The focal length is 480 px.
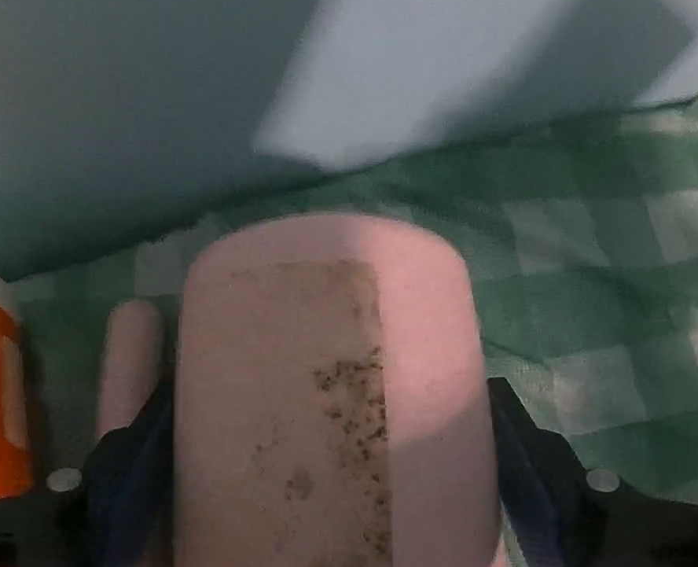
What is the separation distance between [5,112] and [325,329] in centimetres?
9.9

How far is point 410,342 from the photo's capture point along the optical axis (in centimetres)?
8.4

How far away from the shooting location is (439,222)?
0.165m

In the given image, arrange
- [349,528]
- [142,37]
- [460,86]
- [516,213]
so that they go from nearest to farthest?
[349,528]
[142,37]
[460,86]
[516,213]

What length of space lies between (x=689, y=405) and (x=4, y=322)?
0.231m

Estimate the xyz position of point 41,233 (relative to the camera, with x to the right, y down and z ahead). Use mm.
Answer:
(-111, -17, 149)

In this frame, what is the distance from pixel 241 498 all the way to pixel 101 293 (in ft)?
0.360

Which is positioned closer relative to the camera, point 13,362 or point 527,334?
point 13,362

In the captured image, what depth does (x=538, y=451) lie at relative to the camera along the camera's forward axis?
8.4 cm

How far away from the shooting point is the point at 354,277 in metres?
0.086

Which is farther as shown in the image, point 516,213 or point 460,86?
point 516,213

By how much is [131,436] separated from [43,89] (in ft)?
0.279

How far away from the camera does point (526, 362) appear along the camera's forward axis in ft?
0.493

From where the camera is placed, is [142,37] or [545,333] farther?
[545,333]

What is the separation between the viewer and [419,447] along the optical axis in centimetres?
7.6

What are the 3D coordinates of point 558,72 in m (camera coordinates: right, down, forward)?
(0.076, -0.074, 0.149)

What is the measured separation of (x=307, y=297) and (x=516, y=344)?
94 mm

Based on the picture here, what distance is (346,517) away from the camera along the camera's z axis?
0.226 feet

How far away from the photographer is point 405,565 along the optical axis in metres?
0.067

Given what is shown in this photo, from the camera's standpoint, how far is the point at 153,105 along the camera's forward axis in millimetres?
116

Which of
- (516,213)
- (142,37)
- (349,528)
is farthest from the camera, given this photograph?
(516,213)

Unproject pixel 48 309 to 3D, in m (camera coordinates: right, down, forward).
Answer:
(-0.107, 0.011, 0.149)

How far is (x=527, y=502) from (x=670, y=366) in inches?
4.39
